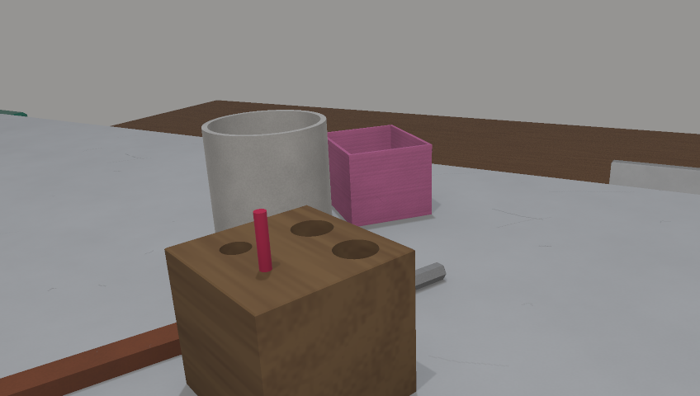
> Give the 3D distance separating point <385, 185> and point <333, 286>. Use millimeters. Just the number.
196
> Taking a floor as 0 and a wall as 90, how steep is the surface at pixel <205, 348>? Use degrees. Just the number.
90
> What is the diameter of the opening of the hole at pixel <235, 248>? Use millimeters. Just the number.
11
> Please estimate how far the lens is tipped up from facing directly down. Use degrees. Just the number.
71
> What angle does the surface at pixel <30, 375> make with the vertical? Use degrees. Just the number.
90
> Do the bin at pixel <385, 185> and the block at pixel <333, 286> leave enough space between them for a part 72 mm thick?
yes
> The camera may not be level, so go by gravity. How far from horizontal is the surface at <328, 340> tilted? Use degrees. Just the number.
90
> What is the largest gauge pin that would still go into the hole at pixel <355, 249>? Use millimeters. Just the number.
16
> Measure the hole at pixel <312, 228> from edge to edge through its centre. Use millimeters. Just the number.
16
